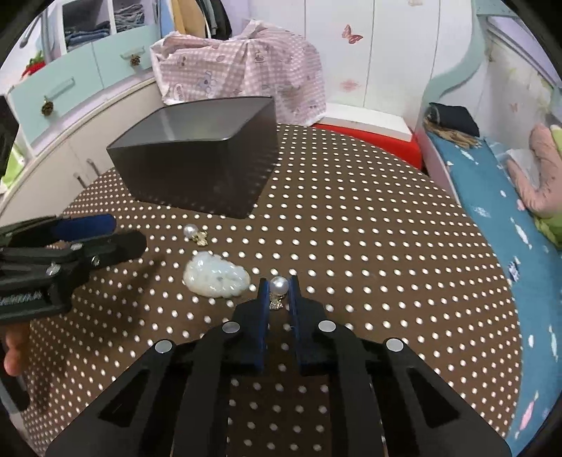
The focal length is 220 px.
Query: Would the white jade pendant go between two walls 0.5 inches apart? Return a boolean.
Result: false
Query: Give me the depth of the white jade pendant. In inches, please.
Result: 5.1 inches
Query: Measure how far the pearl earring at x=280, y=285 and the white jade pendant at x=216, y=277 are from each other. In inches, please.
Result: 1.6 inches
